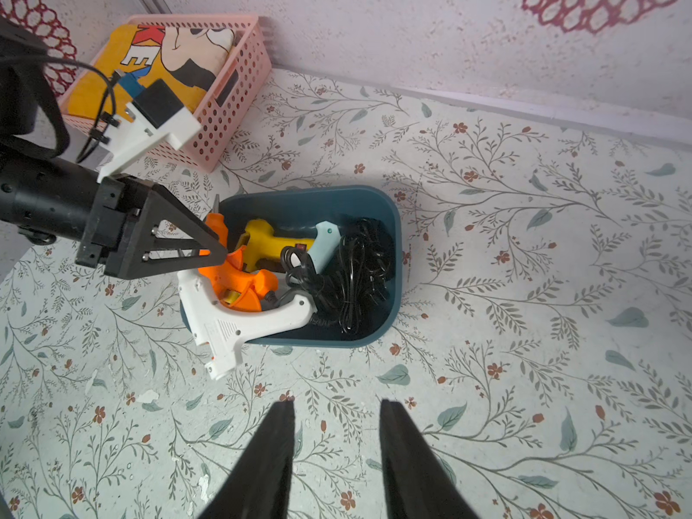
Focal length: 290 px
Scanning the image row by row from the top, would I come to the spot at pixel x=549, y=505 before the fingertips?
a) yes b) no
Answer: b
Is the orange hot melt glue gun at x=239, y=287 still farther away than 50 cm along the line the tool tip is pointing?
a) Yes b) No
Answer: b
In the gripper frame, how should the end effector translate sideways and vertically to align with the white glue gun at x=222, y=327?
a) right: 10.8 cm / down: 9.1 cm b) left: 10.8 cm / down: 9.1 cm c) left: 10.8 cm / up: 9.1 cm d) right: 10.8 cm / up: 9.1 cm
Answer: b
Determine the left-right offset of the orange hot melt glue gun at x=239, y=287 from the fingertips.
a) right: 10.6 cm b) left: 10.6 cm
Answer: b
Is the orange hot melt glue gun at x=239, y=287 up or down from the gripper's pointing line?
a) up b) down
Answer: b
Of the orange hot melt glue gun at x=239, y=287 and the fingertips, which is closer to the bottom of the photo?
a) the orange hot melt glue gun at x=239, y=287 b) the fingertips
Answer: b
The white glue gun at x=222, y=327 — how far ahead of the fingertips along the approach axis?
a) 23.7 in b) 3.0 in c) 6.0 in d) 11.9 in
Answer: c
